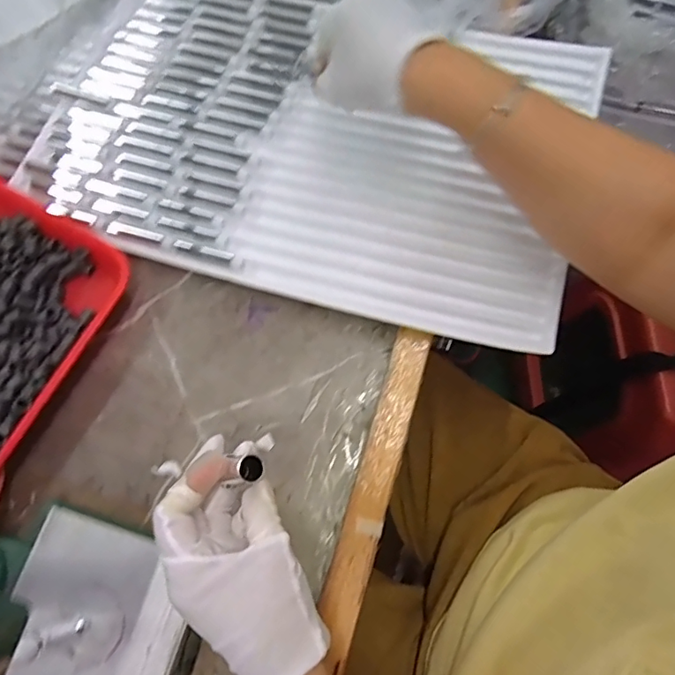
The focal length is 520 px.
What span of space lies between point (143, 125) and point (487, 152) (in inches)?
12.74

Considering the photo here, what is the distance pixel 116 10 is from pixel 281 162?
24.7 centimetres

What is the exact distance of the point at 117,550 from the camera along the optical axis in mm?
357

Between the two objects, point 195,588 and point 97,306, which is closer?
point 195,588

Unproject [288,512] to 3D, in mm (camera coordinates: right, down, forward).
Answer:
(-38, 137, 400)

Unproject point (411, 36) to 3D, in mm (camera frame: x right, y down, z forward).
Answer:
(51, -207, 367)

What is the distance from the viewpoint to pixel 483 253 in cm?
44.5

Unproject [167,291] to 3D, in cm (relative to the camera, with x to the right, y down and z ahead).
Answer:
(-15.3, -4.1, 47.1)

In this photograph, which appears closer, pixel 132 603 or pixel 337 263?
pixel 132 603

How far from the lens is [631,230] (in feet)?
1.106

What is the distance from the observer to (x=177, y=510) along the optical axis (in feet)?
0.949

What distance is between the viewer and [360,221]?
1.544 feet

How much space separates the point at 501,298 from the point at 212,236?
25.1 centimetres

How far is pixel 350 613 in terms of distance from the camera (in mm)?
357

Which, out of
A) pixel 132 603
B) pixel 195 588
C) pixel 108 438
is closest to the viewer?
pixel 195 588

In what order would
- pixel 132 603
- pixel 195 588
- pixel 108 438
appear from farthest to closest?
pixel 108 438 → pixel 132 603 → pixel 195 588

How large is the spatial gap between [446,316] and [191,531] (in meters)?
0.250

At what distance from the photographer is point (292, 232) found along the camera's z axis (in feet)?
1.532

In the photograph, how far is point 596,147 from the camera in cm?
34.2

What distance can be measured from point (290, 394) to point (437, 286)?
0.501ft

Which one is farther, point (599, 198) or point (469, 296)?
point (469, 296)

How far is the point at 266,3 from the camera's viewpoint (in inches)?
21.63

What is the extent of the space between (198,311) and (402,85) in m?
0.246
